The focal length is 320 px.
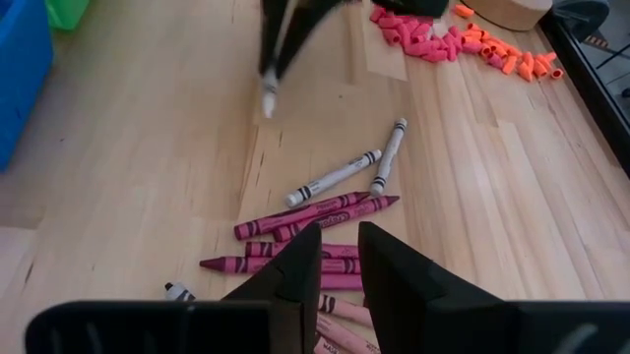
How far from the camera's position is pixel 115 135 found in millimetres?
186

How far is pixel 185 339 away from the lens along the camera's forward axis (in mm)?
35

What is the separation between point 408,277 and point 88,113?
0.204 metres

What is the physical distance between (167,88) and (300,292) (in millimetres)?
198

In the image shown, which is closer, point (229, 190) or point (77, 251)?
point (77, 251)

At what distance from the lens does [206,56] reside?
24.0 cm

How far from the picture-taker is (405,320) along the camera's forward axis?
0.238ft

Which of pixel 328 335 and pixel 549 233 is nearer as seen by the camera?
pixel 328 335

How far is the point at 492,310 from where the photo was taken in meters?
0.044

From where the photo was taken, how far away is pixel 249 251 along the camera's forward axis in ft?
0.559

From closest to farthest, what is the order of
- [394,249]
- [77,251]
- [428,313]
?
1. [428,313]
2. [394,249]
3. [77,251]

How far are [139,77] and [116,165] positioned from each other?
0.232 ft

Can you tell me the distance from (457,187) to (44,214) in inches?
10.30

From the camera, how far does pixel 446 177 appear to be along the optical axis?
9.85 inches

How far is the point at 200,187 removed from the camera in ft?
0.610

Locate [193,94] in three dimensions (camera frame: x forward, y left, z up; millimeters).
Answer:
(218, 82, 58)

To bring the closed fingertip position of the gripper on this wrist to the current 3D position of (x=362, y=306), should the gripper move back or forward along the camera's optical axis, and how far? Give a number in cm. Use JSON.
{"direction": "forward", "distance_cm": 6.6}

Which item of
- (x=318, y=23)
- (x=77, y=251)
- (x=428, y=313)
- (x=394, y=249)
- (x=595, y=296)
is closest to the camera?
(x=428, y=313)

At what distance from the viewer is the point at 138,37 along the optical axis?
229 millimetres

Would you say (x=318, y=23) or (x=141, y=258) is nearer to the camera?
(x=141, y=258)

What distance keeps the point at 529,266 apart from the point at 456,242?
0.061 meters

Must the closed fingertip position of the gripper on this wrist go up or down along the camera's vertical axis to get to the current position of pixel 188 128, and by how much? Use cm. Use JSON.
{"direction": "up", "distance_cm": 5.1}

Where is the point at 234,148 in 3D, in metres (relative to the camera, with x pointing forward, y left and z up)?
(0.206, 0.051, 0.020)

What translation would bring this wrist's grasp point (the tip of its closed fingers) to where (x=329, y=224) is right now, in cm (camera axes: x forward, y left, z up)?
(8.5, 0.1, -0.9)

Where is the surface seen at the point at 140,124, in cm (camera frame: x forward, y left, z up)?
(19.5, 10.7, 3.4)

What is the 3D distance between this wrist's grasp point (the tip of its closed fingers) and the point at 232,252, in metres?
0.086

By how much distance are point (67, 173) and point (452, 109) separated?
299 mm
